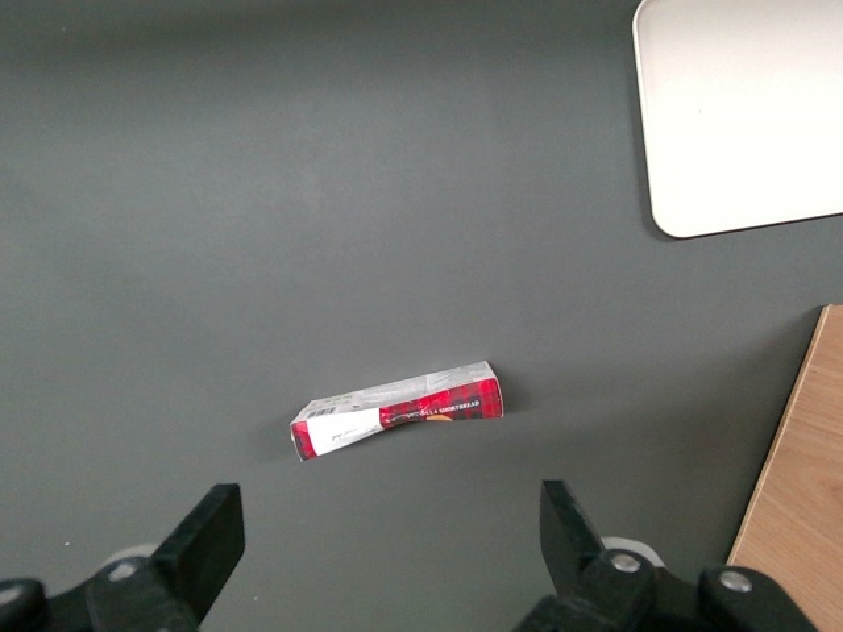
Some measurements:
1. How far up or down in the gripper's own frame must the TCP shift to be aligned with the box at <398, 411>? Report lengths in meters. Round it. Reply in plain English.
The up/down offset of the box at <398, 411> from the tool axis, in the gripper frame, is 0.09 m down.
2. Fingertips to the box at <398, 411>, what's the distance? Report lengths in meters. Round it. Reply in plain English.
The straight-line distance between the gripper tips and the box at <398, 411> is 0.33 m.
